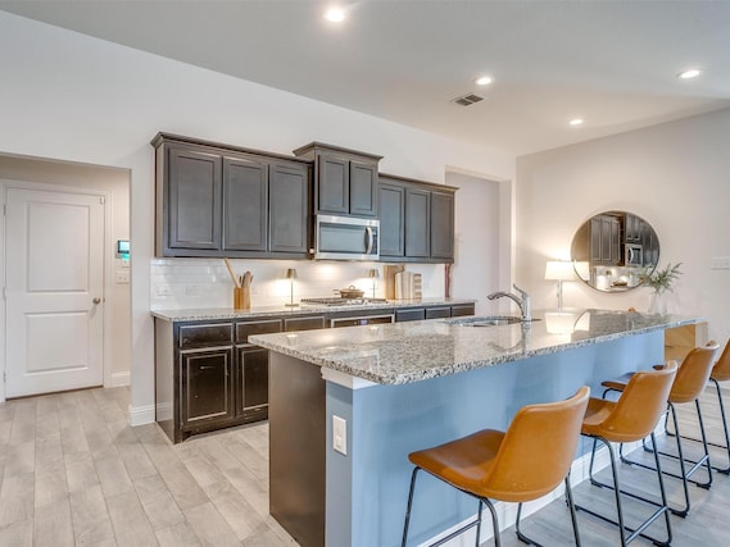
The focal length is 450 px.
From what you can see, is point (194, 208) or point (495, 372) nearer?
point (495, 372)

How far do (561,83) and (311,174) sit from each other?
7.85ft

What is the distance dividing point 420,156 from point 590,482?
12.8ft

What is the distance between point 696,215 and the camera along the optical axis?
478 cm

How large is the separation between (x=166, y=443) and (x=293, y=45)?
3079 mm

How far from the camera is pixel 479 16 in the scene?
9.72 ft

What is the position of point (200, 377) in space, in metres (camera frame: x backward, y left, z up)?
(-3.19, 1.18, -0.75)

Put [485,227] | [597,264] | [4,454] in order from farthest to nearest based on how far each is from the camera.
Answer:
[485,227] > [597,264] > [4,454]

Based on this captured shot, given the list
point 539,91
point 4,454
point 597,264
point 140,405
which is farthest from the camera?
point 597,264

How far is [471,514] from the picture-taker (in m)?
2.02

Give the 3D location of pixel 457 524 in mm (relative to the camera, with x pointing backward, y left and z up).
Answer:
(-1962, -406, -1106)

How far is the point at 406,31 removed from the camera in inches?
125

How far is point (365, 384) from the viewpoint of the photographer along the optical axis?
1575mm

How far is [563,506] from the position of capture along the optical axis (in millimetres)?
2353

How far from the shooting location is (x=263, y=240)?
3.80 m

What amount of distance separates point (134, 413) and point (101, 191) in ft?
7.88

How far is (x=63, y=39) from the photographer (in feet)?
10.5

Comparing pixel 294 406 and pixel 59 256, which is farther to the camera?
pixel 59 256

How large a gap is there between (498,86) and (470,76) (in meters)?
0.37

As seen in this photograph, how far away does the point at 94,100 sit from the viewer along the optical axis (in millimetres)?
3314

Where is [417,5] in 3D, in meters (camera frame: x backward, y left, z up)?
(-2.87, -0.34, 1.72)

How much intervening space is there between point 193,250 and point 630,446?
3451 millimetres

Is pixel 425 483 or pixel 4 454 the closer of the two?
pixel 425 483
